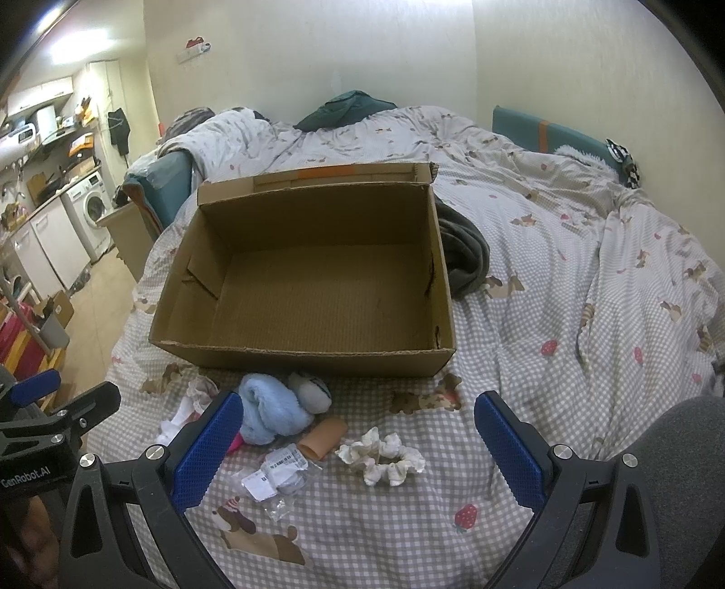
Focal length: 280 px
Distance from camera to the dark grey garment at [467, 254]: does it exceed 70 centimeters? (yes/no)

no

The cream scrunchie: more than 30 centimeters from the lens or not? (yes/no)

no

Is there an empty cardboard box in view? (yes/no)

yes

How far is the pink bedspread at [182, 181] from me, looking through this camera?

The camera can't see the pink bedspread from here.

i need the depth for the tan tube

21.2 centimeters

